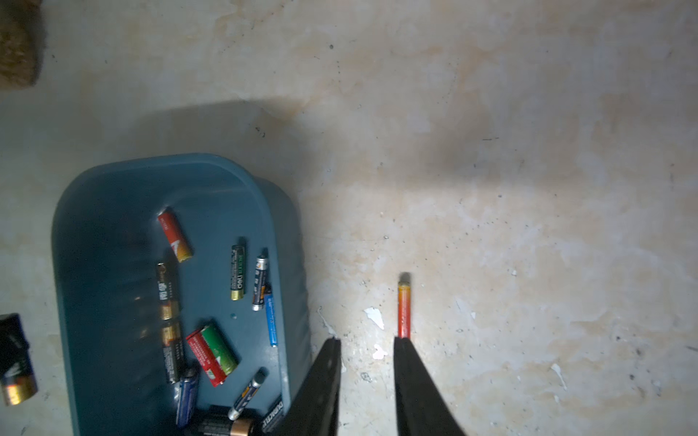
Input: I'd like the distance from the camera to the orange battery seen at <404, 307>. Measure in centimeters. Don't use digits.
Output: nineteen centimetres
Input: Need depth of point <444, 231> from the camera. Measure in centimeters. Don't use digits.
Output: nineteen centimetres
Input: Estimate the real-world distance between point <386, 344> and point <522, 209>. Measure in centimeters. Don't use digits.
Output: fourteen centimetres
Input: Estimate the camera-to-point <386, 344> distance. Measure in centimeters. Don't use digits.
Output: twenty centimetres
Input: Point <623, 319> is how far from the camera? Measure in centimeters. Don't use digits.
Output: eighteen centimetres
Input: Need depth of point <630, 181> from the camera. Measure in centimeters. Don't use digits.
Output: seventeen centimetres
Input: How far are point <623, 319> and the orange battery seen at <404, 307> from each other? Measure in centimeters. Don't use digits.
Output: sixteen centimetres
